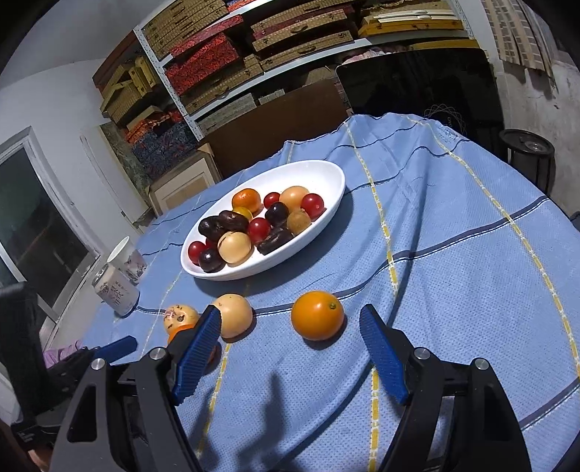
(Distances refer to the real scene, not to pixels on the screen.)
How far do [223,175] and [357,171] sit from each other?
1188 millimetres

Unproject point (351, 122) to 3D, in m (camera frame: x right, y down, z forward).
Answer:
(0.149, -0.281, 0.494)

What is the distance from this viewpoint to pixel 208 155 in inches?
50.18

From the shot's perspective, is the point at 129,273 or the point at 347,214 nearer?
the point at 347,214

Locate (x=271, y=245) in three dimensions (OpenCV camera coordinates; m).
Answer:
(-0.019, 0.010, 0.231)

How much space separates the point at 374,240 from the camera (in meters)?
0.203

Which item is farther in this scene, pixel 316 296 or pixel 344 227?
pixel 344 227

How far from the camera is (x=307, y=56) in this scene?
0.952 meters

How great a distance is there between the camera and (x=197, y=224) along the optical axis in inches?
14.52

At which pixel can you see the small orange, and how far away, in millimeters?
(318, 315), 142 millimeters

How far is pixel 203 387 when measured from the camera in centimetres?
16.3

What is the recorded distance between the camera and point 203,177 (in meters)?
1.338

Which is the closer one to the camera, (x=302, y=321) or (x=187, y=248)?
(x=302, y=321)

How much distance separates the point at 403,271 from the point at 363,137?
0.378 meters

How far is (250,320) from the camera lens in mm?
193

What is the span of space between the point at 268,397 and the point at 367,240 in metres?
0.166

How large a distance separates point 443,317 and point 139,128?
192.9 cm

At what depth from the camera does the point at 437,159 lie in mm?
253
